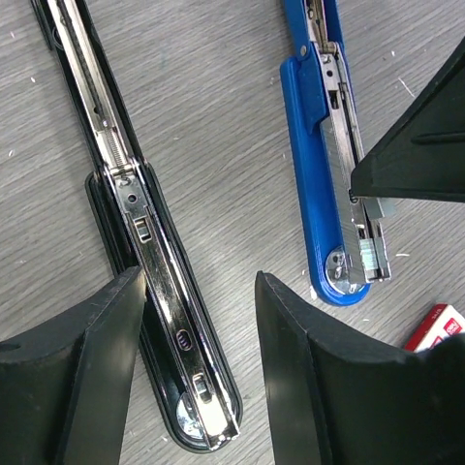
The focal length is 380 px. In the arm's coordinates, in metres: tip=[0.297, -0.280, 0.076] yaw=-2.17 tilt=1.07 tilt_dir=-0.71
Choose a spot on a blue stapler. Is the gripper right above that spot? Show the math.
Blue stapler: pixel (346, 251)
Going straight down, the gripper lands at: (185, 280)
Error right in the image ≈ 0.090 m
Error up in the image ≈ 0.018 m
Image right, in the arm's axes = (cos(yaw), sin(yaw)) = (cos(-2.17), sin(-2.17)) = (-0.564, -0.826)
Image up, in the arm's axes = (-sin(yaw), cos(yaw)) = (0.826, -0.564)
Move = error right * image right + error up * image up = 0.090 * (-0.564, -0.826) + 0.018 * (0.826, -0.564) = (-0.036, -0.084) m
Target = tip + move = (0.297, -0.280) + (-0.036, -0.084) = (0.261, -0.364) m
Distance to move = sqrt((-0.036)^2 + (-0.084)^2) = 0.091 m
Lined up (within 0.02 m)? 0.091 >= 0.02, so no
